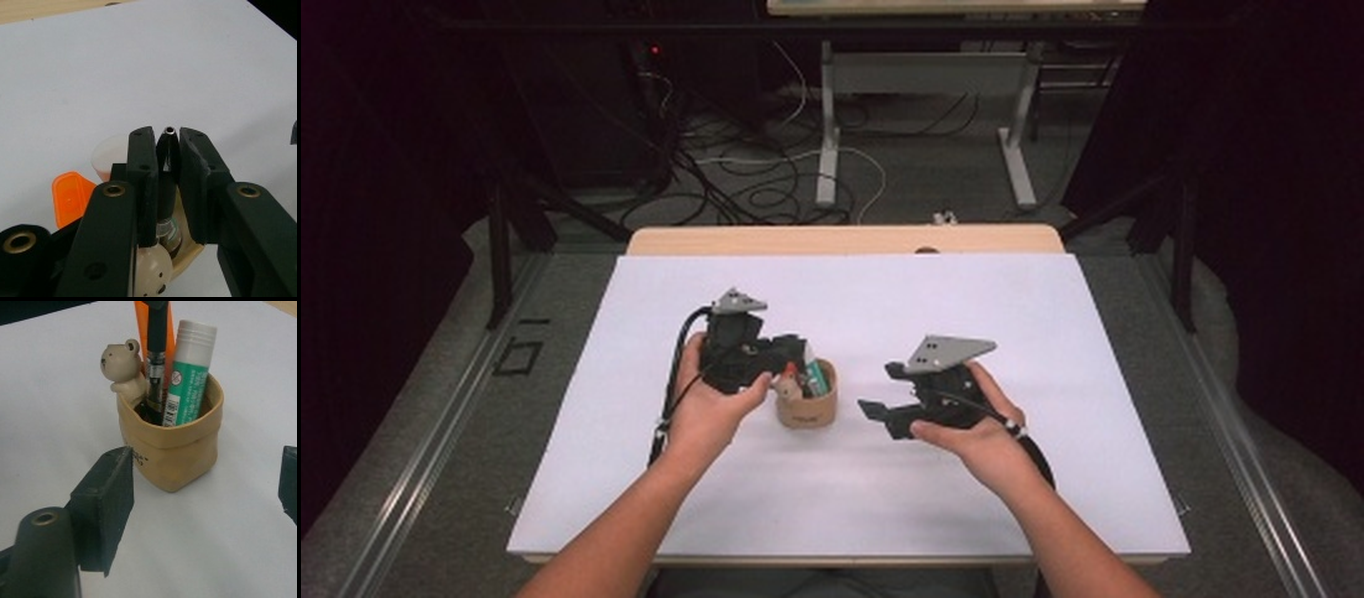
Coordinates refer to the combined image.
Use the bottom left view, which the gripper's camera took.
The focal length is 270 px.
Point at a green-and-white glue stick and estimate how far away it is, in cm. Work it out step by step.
Pixel: (187, 369)
Edges: (172, 372), (206, 378)
Span in pixels = sqrt((206 - 172)^2 + (378 - 372)^2) = 35 px
True span ≈ 2.2 cm
Depth = focal length * true span / span in pixels = 270 * 2.2 / 35 = 17.0 cm
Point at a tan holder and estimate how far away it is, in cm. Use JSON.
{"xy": [171, 450], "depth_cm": 17.4}
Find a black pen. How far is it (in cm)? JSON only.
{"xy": [156, 362], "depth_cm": 17.3}
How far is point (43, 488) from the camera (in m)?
0.222
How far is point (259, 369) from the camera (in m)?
0.325
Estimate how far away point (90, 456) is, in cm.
24.4
